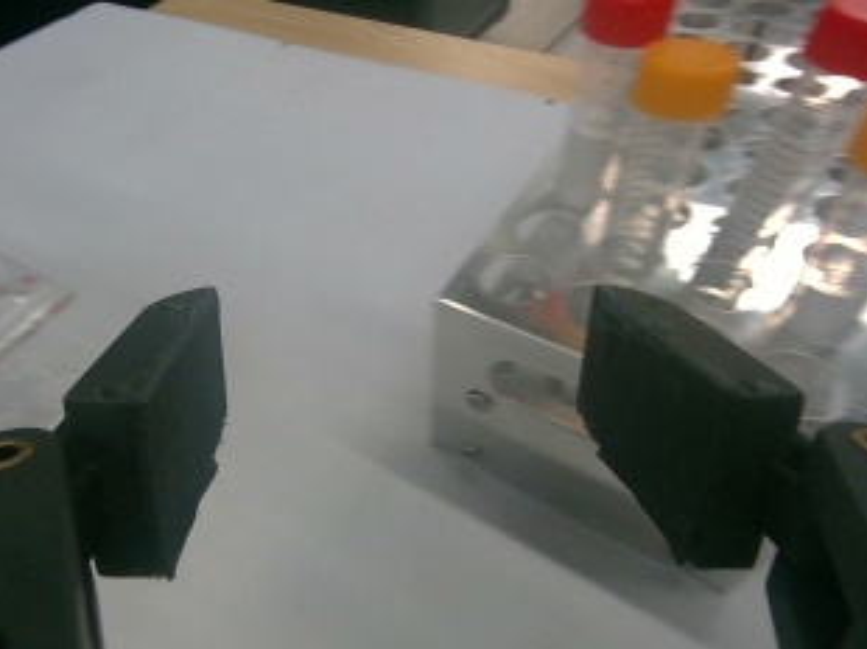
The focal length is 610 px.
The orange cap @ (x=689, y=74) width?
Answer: 1.8 centimetres.
